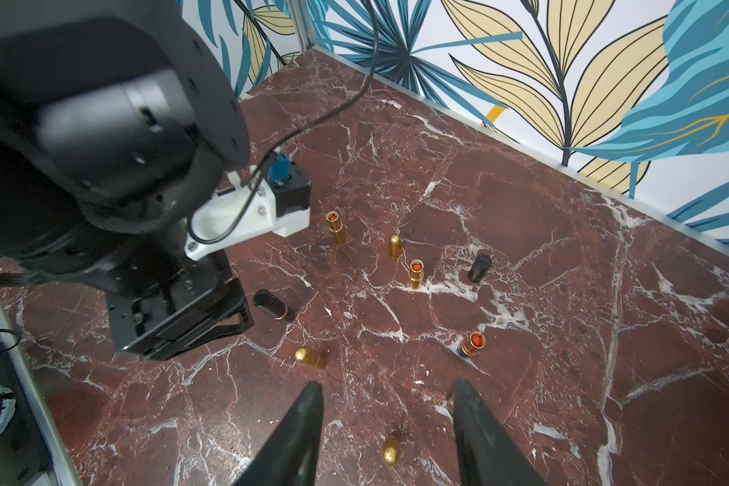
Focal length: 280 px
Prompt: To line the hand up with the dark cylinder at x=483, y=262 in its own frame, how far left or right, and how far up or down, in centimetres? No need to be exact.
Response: right: 12 cm, down: 9 cm

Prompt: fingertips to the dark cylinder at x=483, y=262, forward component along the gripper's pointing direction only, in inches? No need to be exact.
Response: 9 in

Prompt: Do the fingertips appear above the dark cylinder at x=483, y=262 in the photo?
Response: no

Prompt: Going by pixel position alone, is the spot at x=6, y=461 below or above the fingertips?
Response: below

